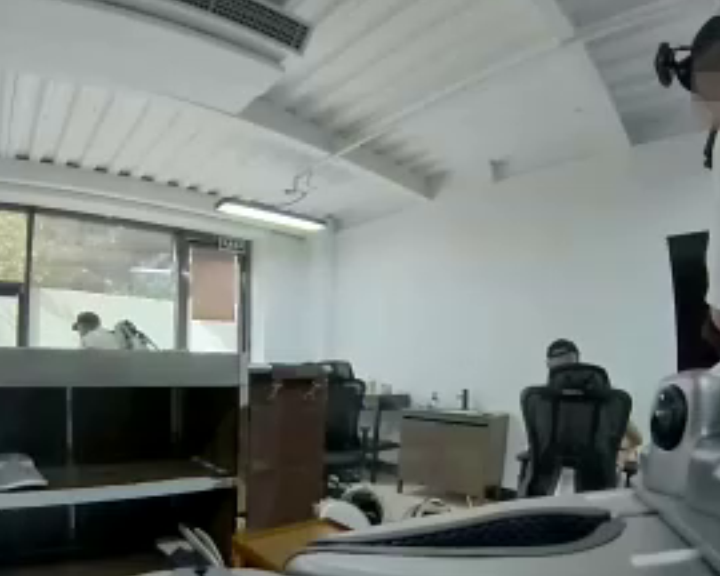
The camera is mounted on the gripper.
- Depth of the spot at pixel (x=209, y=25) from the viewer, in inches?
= 67.6
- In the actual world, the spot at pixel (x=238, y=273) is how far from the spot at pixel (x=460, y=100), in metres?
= 2.934
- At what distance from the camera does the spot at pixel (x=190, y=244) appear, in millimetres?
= 4228
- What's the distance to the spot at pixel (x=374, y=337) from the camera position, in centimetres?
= 439.9
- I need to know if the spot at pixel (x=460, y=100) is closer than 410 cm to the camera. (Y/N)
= Y
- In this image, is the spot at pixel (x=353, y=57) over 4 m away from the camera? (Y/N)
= N
